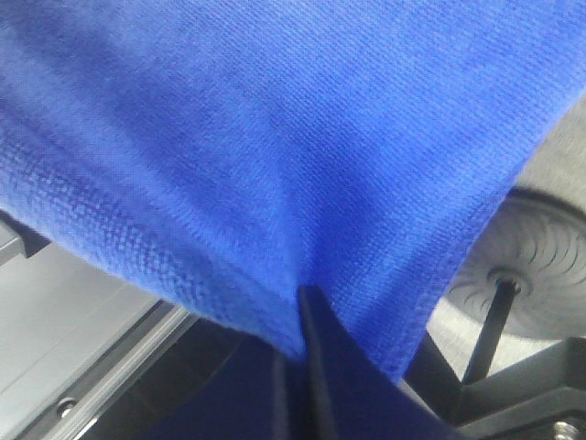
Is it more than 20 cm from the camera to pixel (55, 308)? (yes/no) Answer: Yes
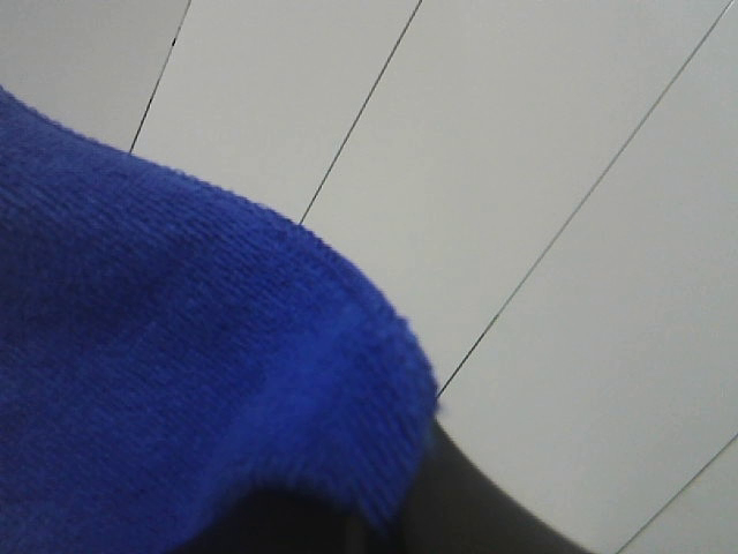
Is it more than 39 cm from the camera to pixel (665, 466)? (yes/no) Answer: Yes
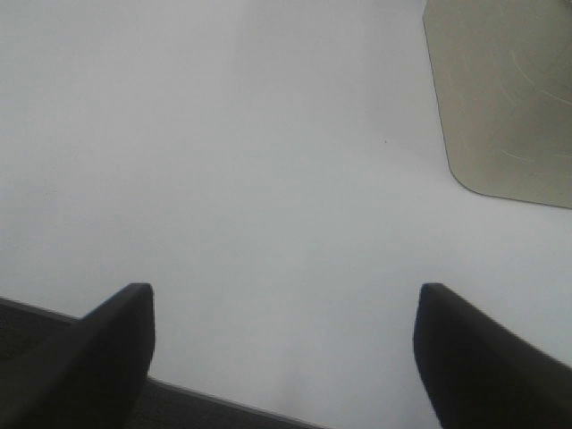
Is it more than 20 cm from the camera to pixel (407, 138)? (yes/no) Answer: Yes
